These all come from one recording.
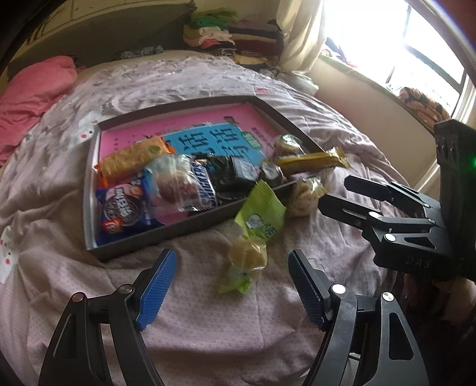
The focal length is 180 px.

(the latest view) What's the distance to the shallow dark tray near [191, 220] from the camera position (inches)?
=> 5.8
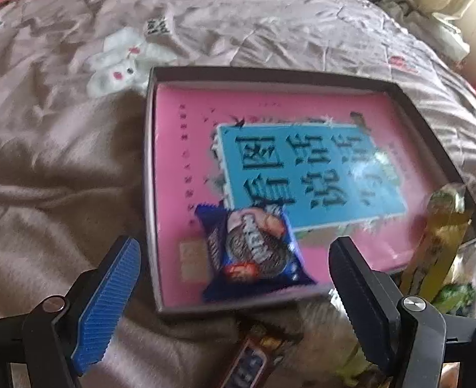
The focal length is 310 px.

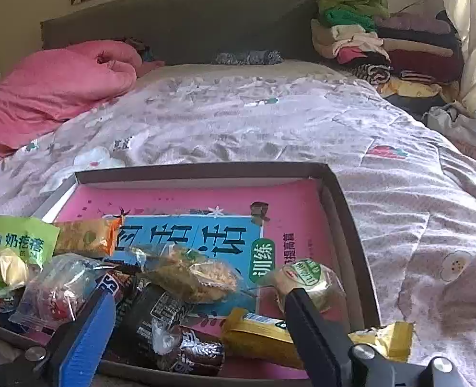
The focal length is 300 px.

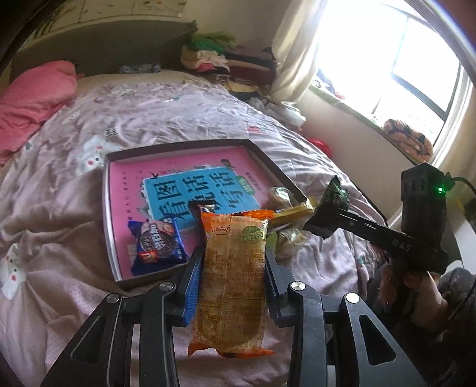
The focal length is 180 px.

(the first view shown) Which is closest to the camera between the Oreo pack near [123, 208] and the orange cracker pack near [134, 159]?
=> Oreo pack
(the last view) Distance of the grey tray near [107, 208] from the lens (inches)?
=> 8.1
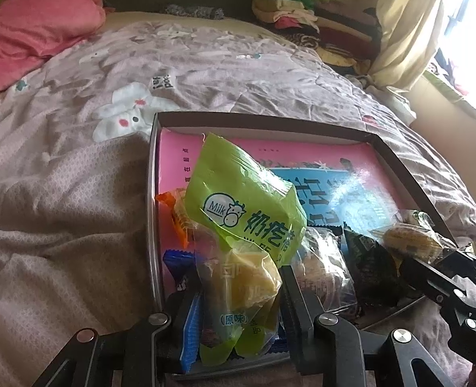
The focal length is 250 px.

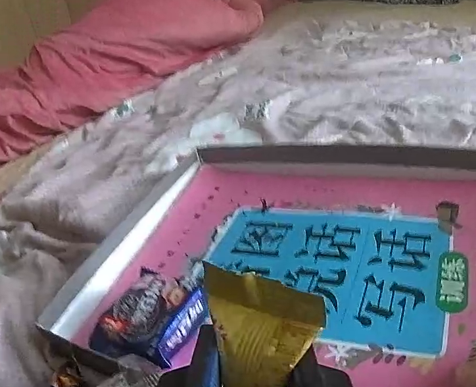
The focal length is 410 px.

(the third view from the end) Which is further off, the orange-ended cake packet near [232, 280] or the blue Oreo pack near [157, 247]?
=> blue Oreo pack
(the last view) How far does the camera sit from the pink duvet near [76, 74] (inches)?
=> 28.4
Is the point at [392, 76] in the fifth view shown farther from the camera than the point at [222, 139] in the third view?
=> yep
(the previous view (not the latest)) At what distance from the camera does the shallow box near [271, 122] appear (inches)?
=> 10.9
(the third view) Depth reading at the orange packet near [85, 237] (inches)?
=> 9.0
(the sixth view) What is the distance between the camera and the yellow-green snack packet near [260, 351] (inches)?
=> 4.0
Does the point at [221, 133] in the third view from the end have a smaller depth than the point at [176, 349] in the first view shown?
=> nope
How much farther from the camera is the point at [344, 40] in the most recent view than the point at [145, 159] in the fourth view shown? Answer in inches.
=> 19.5
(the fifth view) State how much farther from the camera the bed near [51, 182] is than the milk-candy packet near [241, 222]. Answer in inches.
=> 1.8
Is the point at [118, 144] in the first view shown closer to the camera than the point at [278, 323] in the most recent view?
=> nope
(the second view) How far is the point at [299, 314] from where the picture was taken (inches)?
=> 6.7
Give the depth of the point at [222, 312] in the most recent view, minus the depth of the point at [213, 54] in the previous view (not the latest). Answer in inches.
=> -16.9
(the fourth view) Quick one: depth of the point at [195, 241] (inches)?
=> 9.0
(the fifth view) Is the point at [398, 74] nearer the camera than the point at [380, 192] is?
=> nope
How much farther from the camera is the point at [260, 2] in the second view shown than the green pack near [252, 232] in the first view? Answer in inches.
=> 15.2
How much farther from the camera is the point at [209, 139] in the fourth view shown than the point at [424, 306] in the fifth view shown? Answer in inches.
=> 7.6
